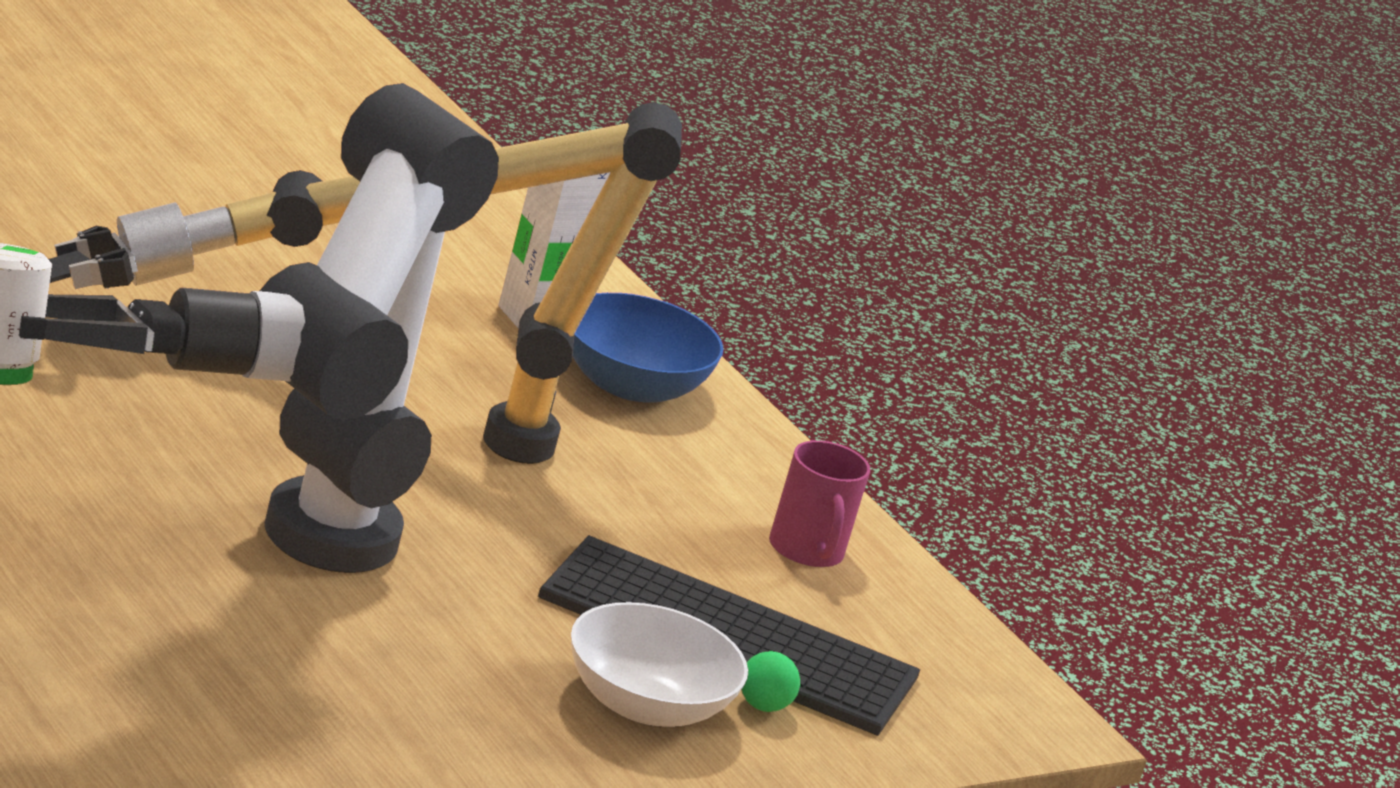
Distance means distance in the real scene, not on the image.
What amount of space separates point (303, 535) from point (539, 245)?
0.626 m

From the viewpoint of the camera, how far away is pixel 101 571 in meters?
3.822

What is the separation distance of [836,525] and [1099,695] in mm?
1904

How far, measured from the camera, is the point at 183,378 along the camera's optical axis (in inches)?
164.81

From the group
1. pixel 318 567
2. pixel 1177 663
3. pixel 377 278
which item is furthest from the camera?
pixel 1177 663

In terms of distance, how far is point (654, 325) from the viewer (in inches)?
175.94

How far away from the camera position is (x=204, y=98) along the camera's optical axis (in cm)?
479.0

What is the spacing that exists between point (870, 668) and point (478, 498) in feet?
1.448

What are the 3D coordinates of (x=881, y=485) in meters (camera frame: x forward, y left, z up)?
(6.336, -0.279, -0.141)

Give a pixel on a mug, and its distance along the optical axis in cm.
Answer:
[819,503], 413.0 cm

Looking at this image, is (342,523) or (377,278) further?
(342,523)

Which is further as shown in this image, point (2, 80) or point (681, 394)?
point (2, 80)

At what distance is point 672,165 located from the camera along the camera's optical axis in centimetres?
405.2

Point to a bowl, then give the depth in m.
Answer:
[644, 347], 4.465 m

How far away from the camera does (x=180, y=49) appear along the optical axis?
489.4 centimetres

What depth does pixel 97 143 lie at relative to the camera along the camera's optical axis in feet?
15.142

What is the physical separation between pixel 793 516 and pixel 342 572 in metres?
0.491

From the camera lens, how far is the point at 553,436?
13.793 ft

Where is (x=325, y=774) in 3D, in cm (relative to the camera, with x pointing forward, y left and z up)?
(361.8, 32.9, -33.5)
